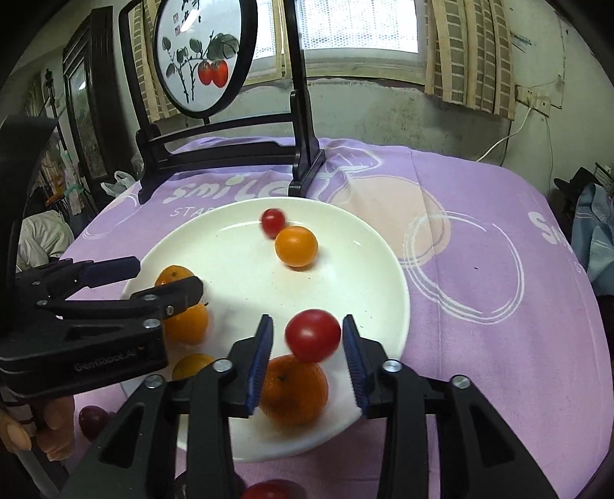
Which object, the orange fruit at (295, 243) or the red tomato at (312, 333), has the smaller real-world dimensions? Return JSON.

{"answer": "red tomato"}

the spot where the white oval plate at (357, 276) is: what camera-relative move (left/right, up/down, forward/back) gets the red tomato at (312, 333) there? (in millimetres) Count left and down and forward as positive. Return JSON.

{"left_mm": -41, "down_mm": -21, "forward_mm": 96}

Is the orange fruit at (295, 243) a place that the red tomato at (312, 333) reaches by moving closer to the camera or farther from the camera? Return JSON.

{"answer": "farther"}

In image coordinates, must the red tomato at (312, 333) move up or down to reach the orange fruit at (295, 243)? Return JSON.

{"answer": "up"}

